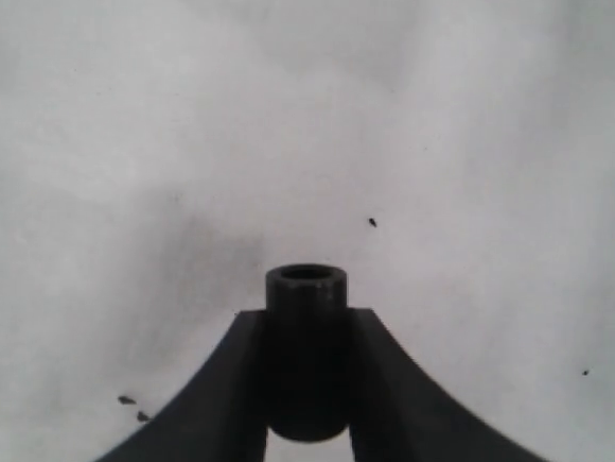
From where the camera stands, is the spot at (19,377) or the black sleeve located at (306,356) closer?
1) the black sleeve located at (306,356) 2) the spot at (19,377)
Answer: 1)
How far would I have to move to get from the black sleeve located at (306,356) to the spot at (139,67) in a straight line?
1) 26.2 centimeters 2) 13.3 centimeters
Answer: 2)
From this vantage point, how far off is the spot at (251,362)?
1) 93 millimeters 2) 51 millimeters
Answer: 1)
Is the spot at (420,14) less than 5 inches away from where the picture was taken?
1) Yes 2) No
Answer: 2)
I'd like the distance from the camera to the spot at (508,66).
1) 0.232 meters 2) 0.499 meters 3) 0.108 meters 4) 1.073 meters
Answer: 1)
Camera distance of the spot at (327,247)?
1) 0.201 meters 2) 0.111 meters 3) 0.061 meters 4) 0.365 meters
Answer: 1)
